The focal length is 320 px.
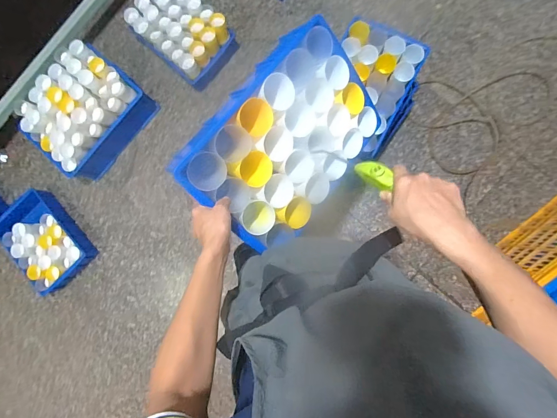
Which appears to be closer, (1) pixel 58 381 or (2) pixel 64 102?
(2) pixel 64 102

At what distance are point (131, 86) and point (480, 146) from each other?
135.5 cm

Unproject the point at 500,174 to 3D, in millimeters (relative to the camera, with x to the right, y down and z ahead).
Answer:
(834, -129, 1213)

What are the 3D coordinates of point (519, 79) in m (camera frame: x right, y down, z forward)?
(0.909, -0.490, 1.218)

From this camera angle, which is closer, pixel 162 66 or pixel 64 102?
pixel 64 102

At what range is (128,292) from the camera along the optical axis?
1.35 metres

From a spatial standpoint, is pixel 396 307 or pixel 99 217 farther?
pixel 99 217

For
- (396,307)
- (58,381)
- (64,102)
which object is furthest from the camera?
(58,381)

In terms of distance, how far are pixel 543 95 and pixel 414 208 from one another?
122.9cm

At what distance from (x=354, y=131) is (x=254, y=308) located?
42.1cm

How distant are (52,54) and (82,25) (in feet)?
0.62

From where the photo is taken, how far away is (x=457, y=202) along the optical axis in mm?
380

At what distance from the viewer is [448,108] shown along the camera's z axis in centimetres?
124.8

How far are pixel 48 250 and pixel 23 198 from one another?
280mm

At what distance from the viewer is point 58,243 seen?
4.193 feet

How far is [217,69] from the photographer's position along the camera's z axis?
4.252 ft

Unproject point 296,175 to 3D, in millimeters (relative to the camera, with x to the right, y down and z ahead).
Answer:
(34, -65, 623)

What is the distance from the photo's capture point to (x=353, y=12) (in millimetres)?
1332

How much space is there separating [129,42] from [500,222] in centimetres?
169.8

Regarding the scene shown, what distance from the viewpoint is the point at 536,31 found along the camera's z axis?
1.28 meters

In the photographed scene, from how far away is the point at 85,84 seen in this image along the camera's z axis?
1189mm

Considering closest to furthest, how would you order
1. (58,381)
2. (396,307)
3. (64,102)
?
(396,307) < (64,102) < (58,381)

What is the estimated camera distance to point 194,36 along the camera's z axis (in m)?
1.22
